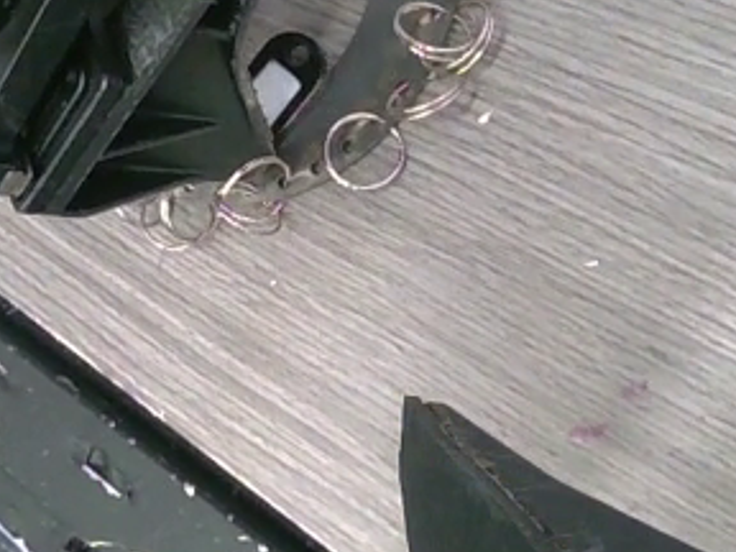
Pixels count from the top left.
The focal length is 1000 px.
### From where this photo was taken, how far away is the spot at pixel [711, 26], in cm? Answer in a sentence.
Along the camera's viewing axis, the spot at pixel [711, 26] is 26.0 cm out.

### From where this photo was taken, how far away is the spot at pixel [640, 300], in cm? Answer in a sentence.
Along the camera's viewing axis, the spot at pixel [640, 300] is 26.1 cm out.

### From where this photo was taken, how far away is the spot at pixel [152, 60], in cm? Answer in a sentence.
Along the camera's viewing axis, the spot at pixel [152, 60] is 20.5 cm out.

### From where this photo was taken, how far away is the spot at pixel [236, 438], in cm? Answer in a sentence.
Along the camera's viewing axis, the spot at pixel [236, 438] is 30.3 cm out.

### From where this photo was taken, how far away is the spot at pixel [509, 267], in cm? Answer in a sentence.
Along the camera's viewing axis, the spot at pixel [509, 267] is 27.5 cm out.

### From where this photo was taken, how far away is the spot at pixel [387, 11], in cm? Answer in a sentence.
Along the camera's viewing axis, the spot at pixel [387, 11] is 29.3 cm out.

